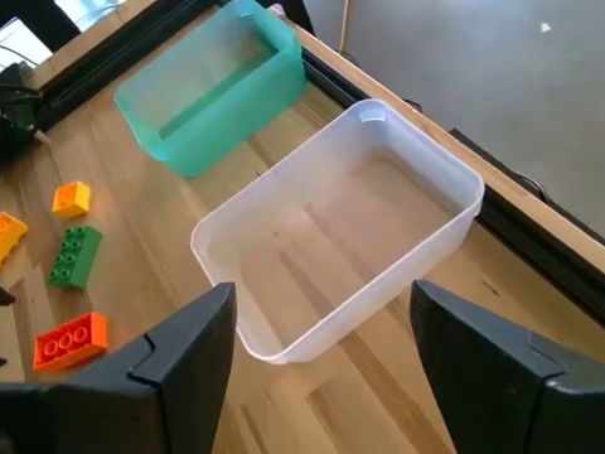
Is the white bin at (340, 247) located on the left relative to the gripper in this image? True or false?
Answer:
false
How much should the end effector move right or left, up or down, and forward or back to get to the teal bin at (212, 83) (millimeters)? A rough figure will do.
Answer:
105 millimetres to the left / 45 millimetres up / 432 millimetres forward
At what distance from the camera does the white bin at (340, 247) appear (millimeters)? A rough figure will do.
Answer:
342 millimetres
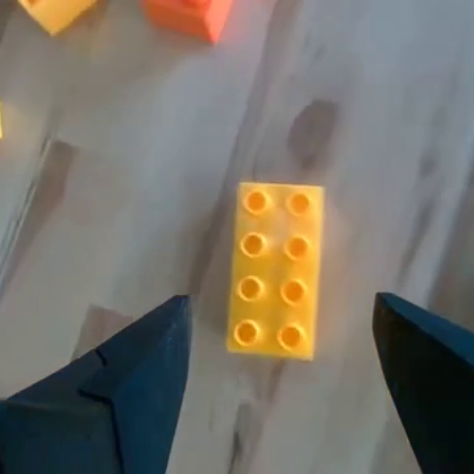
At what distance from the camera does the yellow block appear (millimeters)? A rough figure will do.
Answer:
160 millimetres
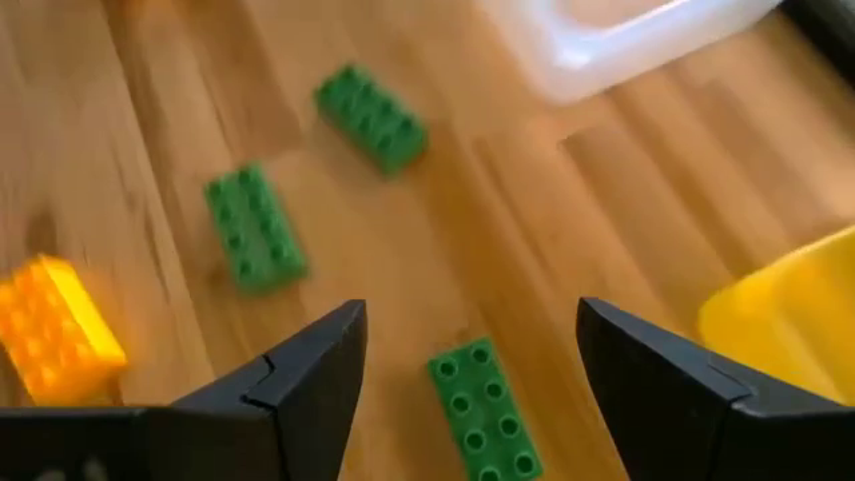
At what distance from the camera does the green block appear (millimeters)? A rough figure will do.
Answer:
194 millimetres
